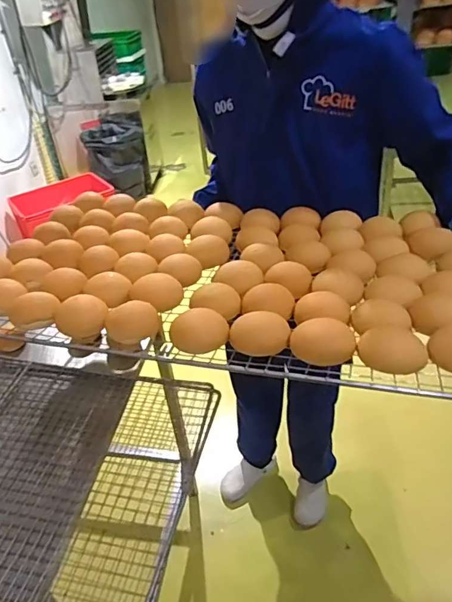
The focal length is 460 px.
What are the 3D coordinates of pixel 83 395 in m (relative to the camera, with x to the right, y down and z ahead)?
(-0.299, 0.198, 0.932)

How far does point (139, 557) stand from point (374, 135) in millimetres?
874

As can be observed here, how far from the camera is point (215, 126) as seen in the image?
105.9 cm

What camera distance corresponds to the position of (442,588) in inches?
52.84

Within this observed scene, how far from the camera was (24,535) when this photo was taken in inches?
27.16

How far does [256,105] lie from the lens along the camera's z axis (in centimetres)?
95.8

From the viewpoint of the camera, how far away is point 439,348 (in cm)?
57.8

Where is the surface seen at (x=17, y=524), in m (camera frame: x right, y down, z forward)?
(-0.341, 0.366, 0.703)

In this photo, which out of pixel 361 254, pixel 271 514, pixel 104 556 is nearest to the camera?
pixel 104 556

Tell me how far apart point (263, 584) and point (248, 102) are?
136.4 cm

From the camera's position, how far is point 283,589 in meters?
1.375

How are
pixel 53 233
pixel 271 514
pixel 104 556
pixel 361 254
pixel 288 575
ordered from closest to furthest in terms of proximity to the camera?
1. pixel 104 556
2. pixel 361 254
3. pixel 53 233
4. pixel 288 575
5. pixel 271 514

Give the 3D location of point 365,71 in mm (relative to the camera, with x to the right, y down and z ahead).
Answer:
(247, -406, 883)

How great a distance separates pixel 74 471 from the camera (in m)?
0.788

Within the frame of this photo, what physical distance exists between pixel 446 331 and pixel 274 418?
1086mm

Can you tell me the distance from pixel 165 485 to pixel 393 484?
3.741 feet

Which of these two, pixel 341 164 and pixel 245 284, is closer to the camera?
pixel 245 284

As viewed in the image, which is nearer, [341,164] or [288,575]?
[341,164]

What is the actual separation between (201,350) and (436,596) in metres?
1.260

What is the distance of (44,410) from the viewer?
0.902 metres

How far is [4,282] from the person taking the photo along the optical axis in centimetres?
72.8

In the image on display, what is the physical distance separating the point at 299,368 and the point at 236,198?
2.028ft

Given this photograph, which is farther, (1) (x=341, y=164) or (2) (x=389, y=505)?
(2) (x=389, y=505)
